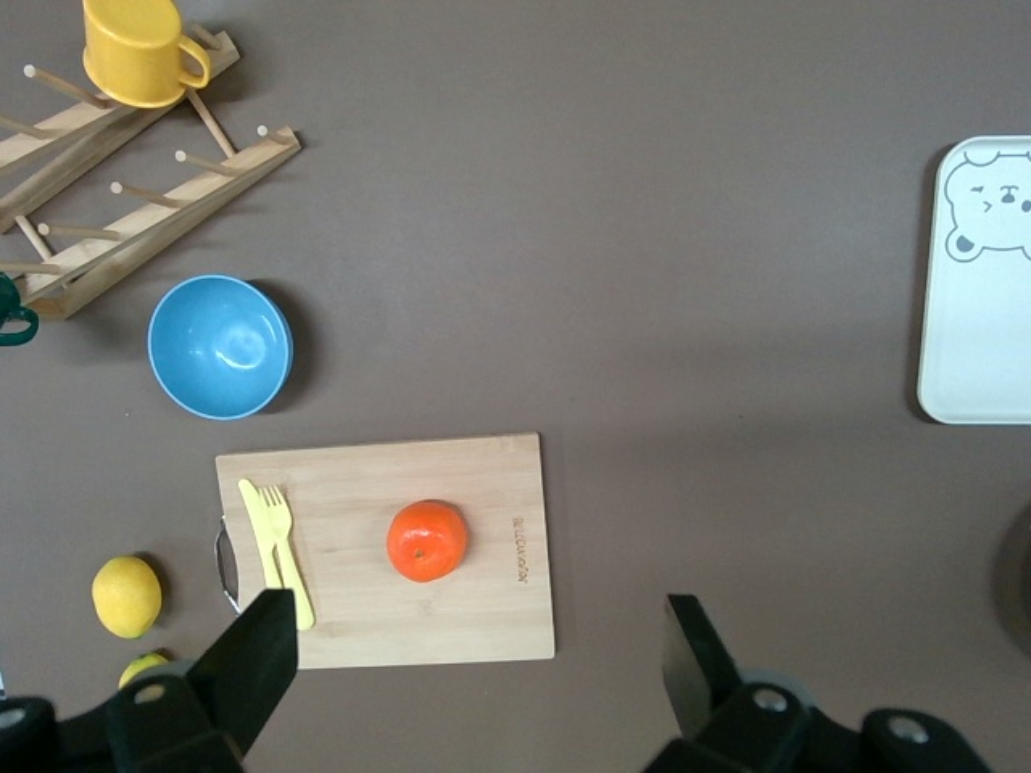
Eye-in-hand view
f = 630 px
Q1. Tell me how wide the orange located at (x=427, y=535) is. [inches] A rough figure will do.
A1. Something like 3 inches.

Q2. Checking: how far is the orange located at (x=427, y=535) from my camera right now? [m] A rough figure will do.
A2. Depth: 0.57 metres.

